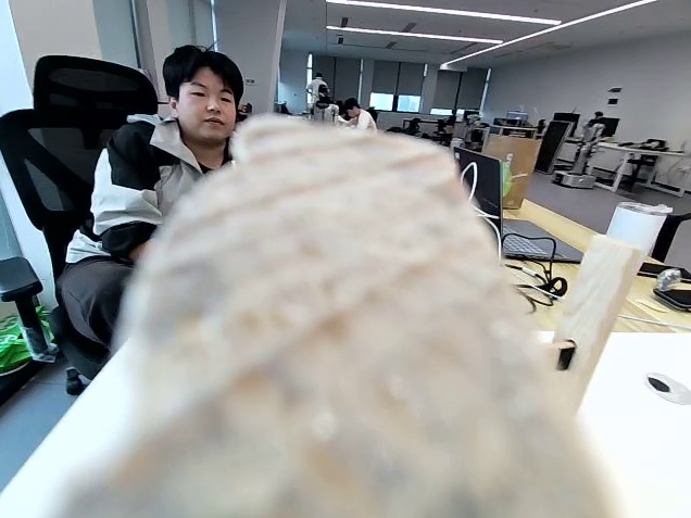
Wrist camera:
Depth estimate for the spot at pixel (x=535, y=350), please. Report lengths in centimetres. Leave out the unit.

7.7

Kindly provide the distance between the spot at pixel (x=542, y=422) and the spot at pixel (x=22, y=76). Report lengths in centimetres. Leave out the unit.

164.2

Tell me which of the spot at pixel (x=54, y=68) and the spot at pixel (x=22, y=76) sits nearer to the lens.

spot at pixel (x=54, y=68)

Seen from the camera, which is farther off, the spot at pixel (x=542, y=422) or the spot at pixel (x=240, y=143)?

spot at pixel (x=240, y=143)

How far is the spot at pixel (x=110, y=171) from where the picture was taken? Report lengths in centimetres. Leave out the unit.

91.6

